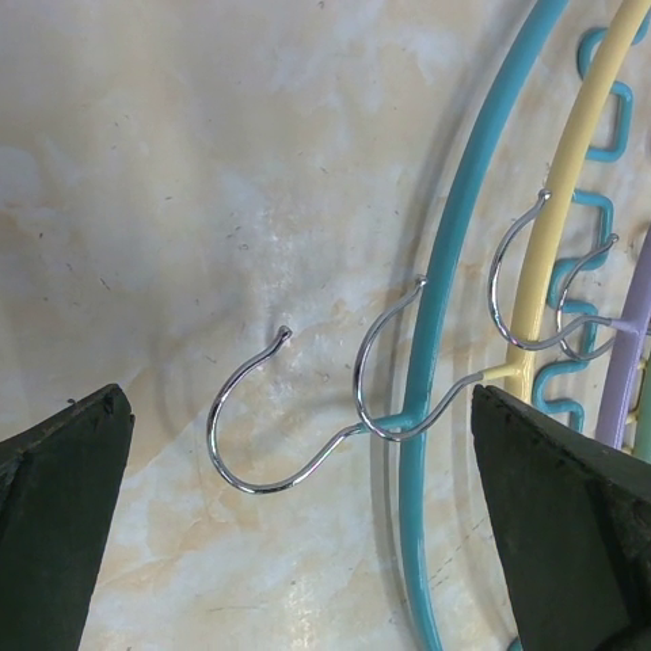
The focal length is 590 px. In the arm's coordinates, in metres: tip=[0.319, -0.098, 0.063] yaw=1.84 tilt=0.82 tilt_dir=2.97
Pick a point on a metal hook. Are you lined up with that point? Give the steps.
Metal hook: at (528, 217)
Going straight down, the gripper lands at: (235, 361)
Offset right in the picture ≈ 0.098 m
Offset up in the picture ≈ 0.049 m
Picture right, in the arm's axes = (cos(yaw), sin(yaw)) = (cos(1.84), sin(1.84)) = (-0.266, 0.964)
Picture up, in the arm's axes = (-sin(yaw), cos(yaw)) = (-0.964, -0.266)
Move = offset right × picture right + offset up × picture up = 0.098 × (-0.266, 0.964) + 0.049 × (-0.964, -0.266) = (-0.073, 0.081) m
New position = tip + move = (0.319, -0.098) + (-0.073, 0.081) = (0.246, -0.017) m
Distance to move = √((-0.073)² + 0.081²) = 0.109 m
Lined up (within 0.02 m)? 0.109 ≥ 0.02, so no
